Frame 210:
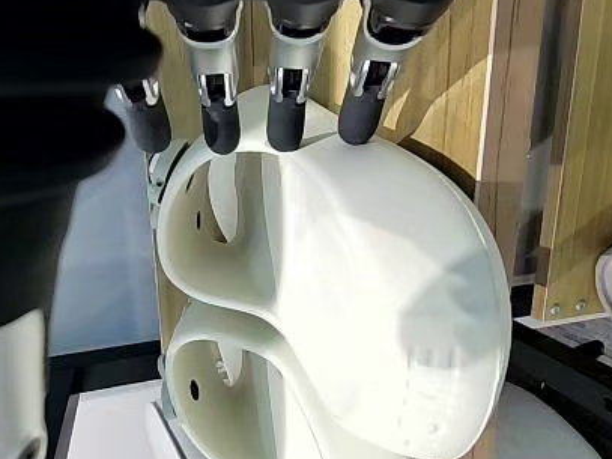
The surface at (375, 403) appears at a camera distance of 162 millimeters.
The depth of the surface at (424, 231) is 149 millimeters.
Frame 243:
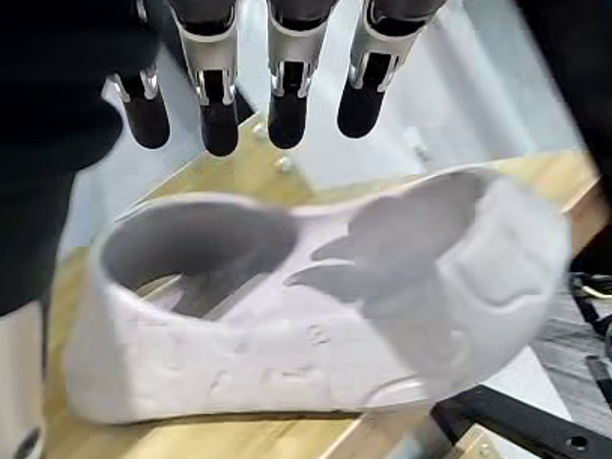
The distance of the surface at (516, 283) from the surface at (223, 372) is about 86 millimeters.
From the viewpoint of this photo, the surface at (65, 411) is 196 millimeters away.
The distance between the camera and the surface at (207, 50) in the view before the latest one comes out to 124 millimeters.
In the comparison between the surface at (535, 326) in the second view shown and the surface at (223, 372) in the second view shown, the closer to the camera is the surface at (535, 326) in the second view shown.
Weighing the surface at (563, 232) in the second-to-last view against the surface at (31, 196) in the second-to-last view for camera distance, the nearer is the surface at (31, 196) in the second-to-last view.
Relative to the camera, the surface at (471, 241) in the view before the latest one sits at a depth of 146 millimeters.
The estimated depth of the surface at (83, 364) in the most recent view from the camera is 168 millimeters.
